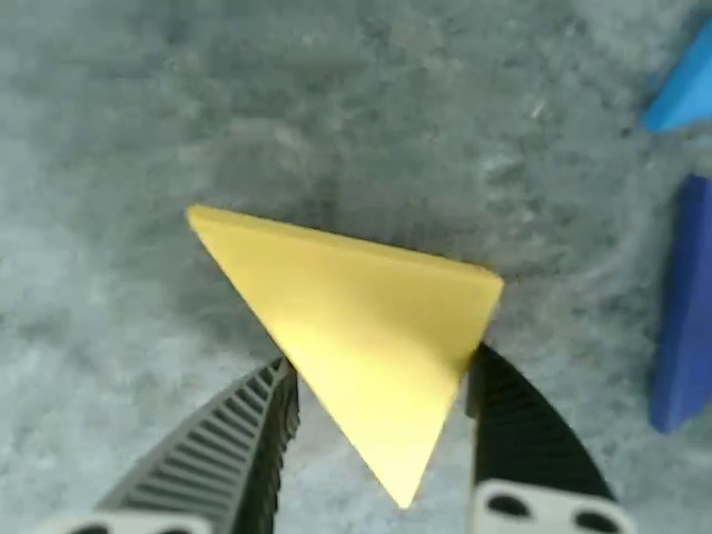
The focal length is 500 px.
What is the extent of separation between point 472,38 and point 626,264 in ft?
0.21

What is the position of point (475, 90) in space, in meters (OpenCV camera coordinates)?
(0.024, -0.036, 0.100)

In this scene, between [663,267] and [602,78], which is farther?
[663,267]

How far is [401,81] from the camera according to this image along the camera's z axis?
0.10 metres

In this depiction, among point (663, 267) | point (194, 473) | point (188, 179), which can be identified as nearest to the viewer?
point (194, 473)

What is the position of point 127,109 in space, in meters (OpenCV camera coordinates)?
(-0.043, -0.031, 0.096)

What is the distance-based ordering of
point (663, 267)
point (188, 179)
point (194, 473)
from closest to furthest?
point (194, 473)
point (188, 179)
point (663, 267)

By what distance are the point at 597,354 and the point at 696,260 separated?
1.30 inches

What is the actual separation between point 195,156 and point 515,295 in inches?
3.13

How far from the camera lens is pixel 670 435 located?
0.15m

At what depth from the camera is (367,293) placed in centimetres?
10.7

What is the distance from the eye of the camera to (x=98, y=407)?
124 mm

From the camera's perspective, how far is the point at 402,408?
0.401 feet

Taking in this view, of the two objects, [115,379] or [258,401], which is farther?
[115,379]

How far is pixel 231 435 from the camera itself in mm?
90

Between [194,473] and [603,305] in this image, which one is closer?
[194,473]

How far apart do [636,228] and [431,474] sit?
0.285ft

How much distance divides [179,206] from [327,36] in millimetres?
45

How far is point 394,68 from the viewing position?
0.10m

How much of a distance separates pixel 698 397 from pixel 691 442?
0.03 m

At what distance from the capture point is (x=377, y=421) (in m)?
0.12

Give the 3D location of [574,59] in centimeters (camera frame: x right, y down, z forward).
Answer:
(4.3, -4.1, 9.9)

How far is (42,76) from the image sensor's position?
93 millimetres
